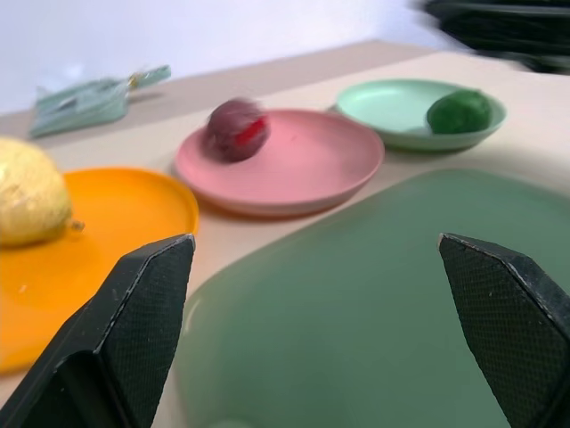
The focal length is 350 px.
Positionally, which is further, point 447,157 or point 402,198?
point 447,157

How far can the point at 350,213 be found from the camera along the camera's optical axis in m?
0.280

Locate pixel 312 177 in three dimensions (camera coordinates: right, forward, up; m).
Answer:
(0.025, 0.325, 0.035)

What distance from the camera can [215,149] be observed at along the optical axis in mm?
365

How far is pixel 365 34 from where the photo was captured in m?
0.857

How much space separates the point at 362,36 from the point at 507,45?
74.2 cm

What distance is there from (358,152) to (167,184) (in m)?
0.184

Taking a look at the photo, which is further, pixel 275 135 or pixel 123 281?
pixel 275 135

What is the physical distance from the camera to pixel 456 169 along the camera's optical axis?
0.333 metres

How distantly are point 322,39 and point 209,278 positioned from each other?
73.6 centimetres

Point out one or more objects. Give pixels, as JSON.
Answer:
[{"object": "mint plate", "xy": [392, 111]}]

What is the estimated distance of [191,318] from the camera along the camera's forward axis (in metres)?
0.200

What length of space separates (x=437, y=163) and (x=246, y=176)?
0.622 feet

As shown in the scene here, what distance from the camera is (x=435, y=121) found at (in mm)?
361

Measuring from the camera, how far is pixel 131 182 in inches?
12.16

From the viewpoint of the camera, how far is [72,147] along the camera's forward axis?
41.2 centimetres

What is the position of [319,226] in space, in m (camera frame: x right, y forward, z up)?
(0.026, 0.268, -0.009)

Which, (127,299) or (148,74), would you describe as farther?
(148,74)
